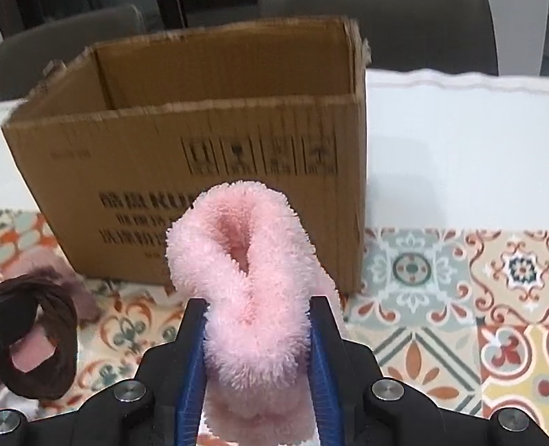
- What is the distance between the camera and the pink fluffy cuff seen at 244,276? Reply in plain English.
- Roughly 4.9 inches.
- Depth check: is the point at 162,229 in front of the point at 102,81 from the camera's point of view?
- yes
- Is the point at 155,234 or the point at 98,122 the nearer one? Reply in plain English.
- The point at 98,122 is in front.
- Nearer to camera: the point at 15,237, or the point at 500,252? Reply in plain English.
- It's the point at 500,252.
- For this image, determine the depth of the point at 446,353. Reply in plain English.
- 9.9 inches or so.
